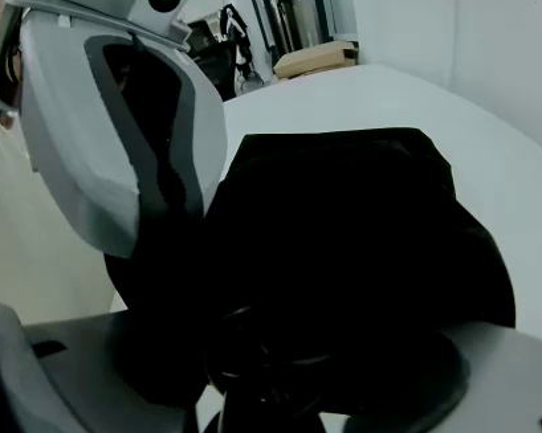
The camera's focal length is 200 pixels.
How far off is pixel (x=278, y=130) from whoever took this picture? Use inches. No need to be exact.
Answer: approx. 14 in
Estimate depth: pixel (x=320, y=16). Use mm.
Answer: approx. 1044 mm
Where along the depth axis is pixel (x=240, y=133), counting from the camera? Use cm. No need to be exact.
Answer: approx. 38 cm
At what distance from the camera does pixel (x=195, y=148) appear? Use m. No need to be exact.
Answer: approx. 0.08 m
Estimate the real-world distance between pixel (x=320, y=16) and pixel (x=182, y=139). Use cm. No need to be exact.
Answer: approx. 178 cm
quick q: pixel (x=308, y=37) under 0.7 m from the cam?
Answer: no
